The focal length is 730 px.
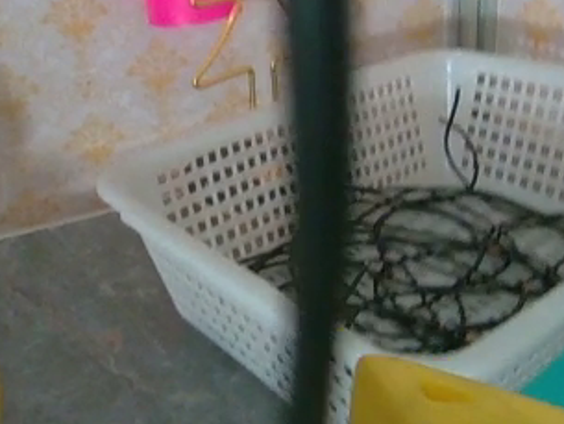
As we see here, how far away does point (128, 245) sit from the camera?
1.855 feet

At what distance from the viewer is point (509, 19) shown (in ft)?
2.431

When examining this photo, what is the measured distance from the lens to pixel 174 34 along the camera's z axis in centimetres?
66.1

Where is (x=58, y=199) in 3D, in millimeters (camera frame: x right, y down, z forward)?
(-217, -12, 684)

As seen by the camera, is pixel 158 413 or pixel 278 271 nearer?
pixel 158 413

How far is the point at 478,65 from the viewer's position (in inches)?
23.37

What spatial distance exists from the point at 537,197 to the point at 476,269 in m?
0.119

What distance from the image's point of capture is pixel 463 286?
48.3cm

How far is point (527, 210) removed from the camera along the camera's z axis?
56.5 centimetres

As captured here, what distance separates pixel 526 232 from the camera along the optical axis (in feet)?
1.756

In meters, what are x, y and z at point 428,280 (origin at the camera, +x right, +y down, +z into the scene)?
(0.091, 0.042, 0.492)

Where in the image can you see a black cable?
(306, 143)

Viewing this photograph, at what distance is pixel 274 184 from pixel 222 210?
49 mm

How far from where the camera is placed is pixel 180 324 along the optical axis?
0.476 meters

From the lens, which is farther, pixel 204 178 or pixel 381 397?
pixel 204 178

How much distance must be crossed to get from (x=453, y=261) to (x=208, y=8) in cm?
26.8

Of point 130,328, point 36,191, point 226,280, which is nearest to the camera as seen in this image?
point 226,280

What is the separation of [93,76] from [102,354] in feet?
0.967
